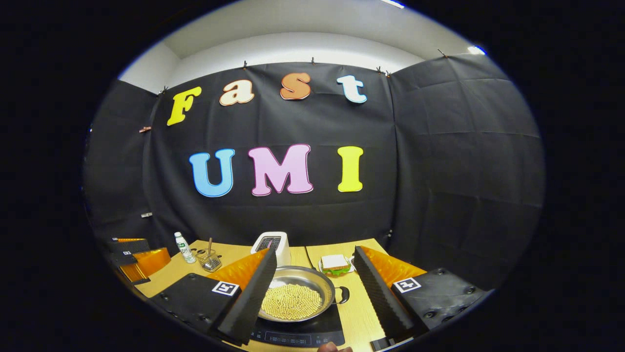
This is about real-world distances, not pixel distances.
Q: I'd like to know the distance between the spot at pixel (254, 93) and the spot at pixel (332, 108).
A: 586 mm
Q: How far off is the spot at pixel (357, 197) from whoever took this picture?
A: 994 mm
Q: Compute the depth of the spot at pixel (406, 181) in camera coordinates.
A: 970 mm
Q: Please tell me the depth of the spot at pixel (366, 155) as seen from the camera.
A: 1006 mm
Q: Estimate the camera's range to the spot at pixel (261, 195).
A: 937 mm
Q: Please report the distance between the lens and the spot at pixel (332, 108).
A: 994 mm
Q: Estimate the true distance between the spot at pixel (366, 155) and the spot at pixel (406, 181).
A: 352 mm
